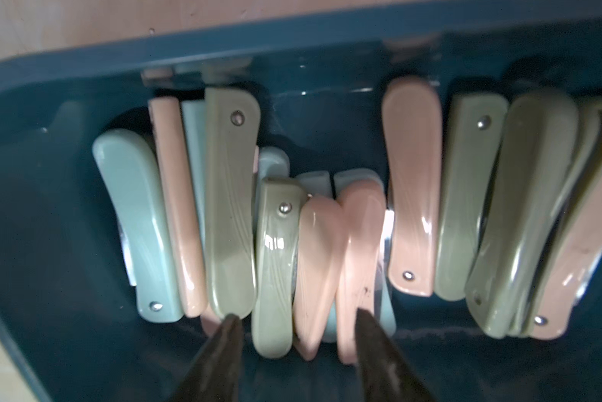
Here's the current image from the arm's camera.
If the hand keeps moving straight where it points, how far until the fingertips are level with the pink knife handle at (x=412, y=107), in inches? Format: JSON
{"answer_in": 2}
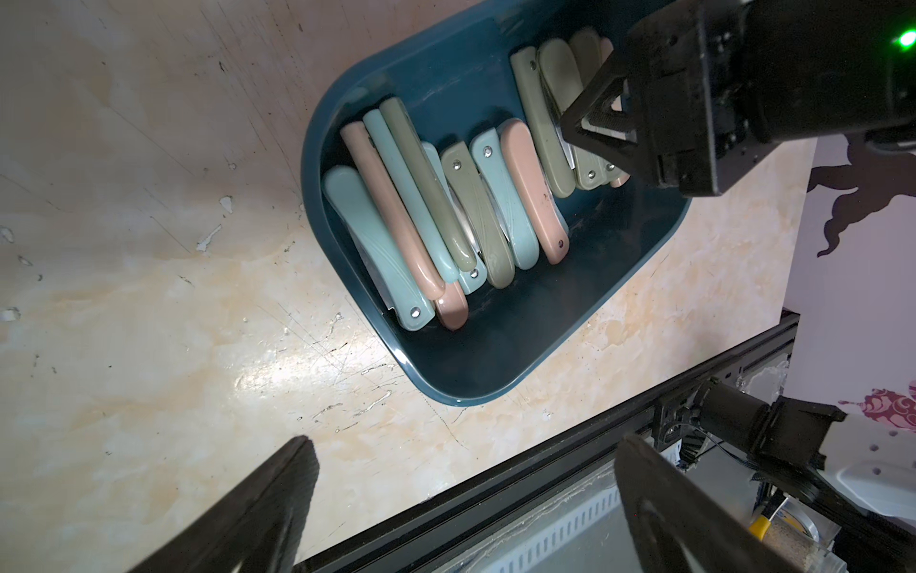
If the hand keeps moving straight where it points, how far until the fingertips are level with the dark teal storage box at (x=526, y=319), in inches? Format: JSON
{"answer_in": 4}
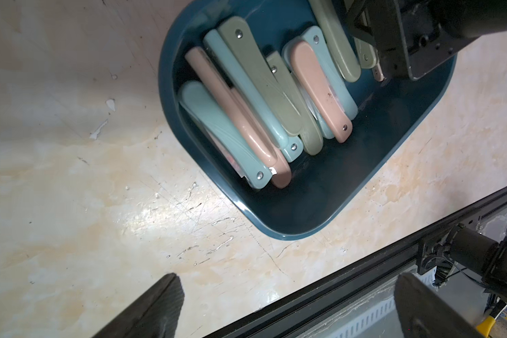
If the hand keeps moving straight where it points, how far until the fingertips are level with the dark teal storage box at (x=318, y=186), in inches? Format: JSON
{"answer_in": 4}
